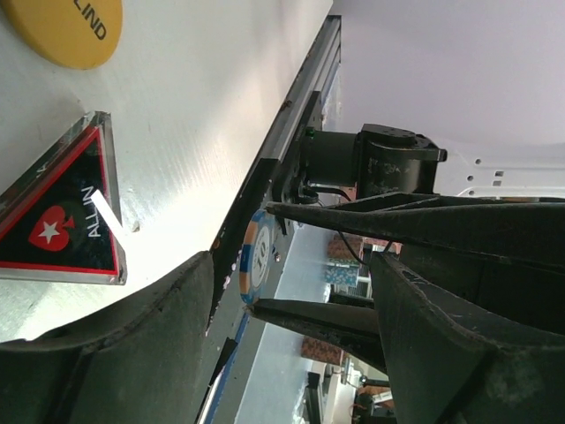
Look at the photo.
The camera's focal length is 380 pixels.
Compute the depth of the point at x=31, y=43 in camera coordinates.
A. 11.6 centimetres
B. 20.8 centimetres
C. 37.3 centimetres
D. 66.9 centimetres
A
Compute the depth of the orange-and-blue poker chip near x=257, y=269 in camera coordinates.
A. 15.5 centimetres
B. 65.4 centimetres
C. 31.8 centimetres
A
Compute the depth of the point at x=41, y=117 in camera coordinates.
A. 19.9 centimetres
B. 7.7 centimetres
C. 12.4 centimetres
C
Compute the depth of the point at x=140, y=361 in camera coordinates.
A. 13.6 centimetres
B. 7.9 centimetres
B
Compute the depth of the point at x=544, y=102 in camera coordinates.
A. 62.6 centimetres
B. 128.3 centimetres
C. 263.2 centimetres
A
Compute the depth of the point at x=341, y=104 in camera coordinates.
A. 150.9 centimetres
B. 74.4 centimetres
B
